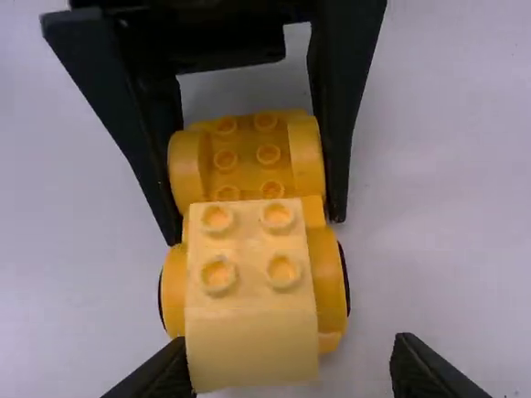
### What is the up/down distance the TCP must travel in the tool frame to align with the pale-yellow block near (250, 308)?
0.5 inches up

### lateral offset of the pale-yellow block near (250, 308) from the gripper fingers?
0.5 inches to the left

